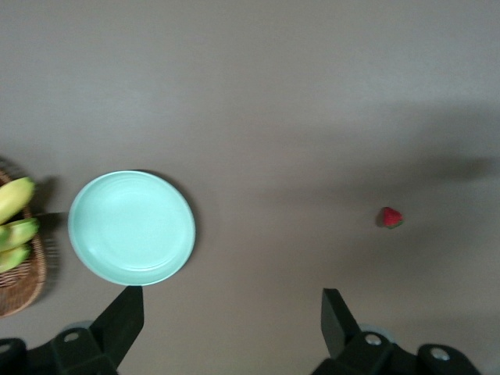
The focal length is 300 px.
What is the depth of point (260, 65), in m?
0.47
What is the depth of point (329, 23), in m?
0.46
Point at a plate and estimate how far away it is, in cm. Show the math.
Pixel: (133, 230)
Opposite edges: (68, 227), (194, 227)
Size in the image = 194 - 68 = 126 px
Actual size ≈ 19.9 cm
Distance from the camera = focal length × actual size / size in the image = 300 × 19.9 / 126 = 47.4 cm
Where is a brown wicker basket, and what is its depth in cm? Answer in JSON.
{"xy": [21, 284], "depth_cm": 51.3}
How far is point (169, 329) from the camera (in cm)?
56.3
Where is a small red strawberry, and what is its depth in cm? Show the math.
Pixel: (393, 218)
Opposite edges: (383, 217), (402, 217)
Size in the image = 402 - 383 = 19 px
Actual size ≈ 3.1 cm
Distance from the camera = focal length × actual size / size in the image = 300 × 3.1 / 19 = 48.9 cm
